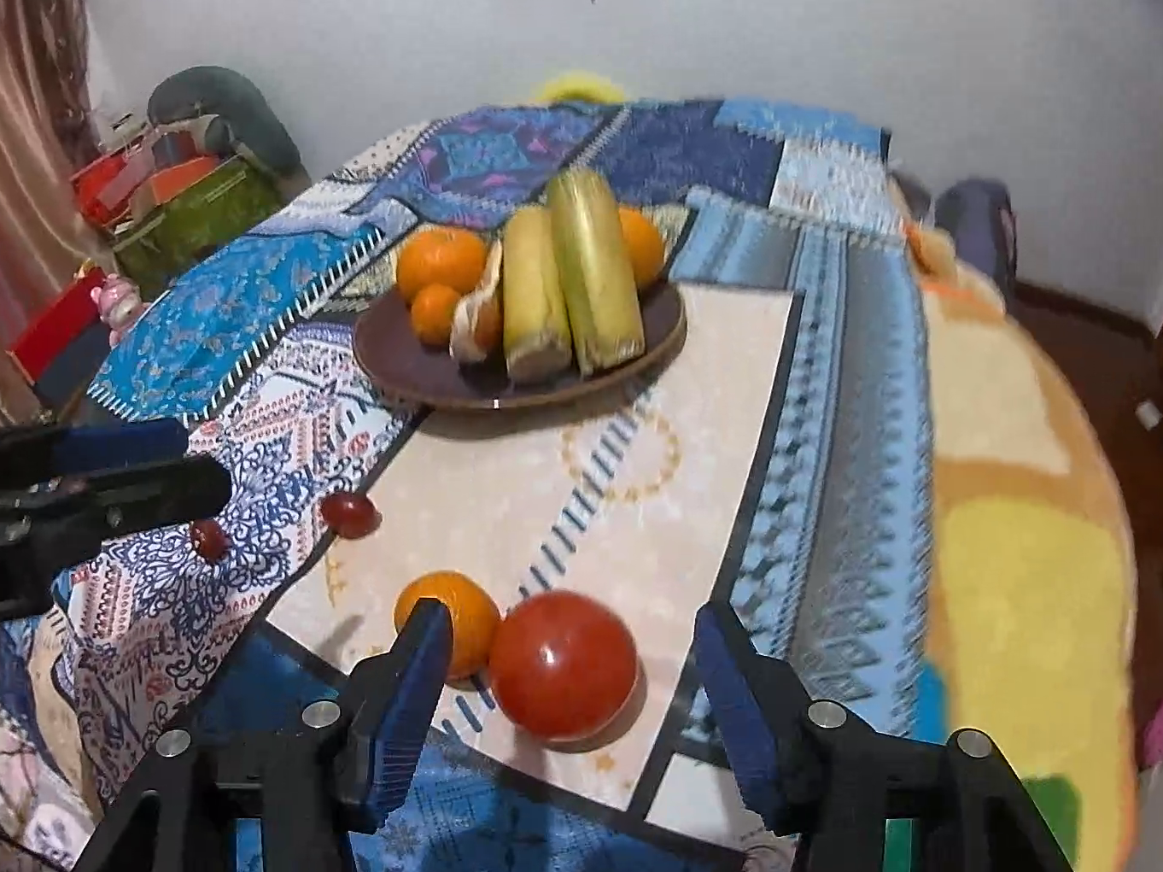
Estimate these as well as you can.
Operator: For a narrow frame that holds only half the photo, right or left, which half should go in so the part of the brown round plate seen at [402, 366] is excluded?
Robot: right
Operator: Ranked by vertical place in the image, with rank 1 nearest the top edge, which of the red tomato seen at [563, 659] or the small orange seen at [644, 239] has the lower-numbered rank?
Robot: the small orange
Operator: Does moving the brown round plate seen at [402, 366] to the image centre require increasing its x-coordinate?
Robot: yes
Operator: If you swept your eyes down from the top edge of the picture, which of the small orange seen at [644, 239] or the red tomato seen at [563, 659] would you come to first?
Robot: the small orange
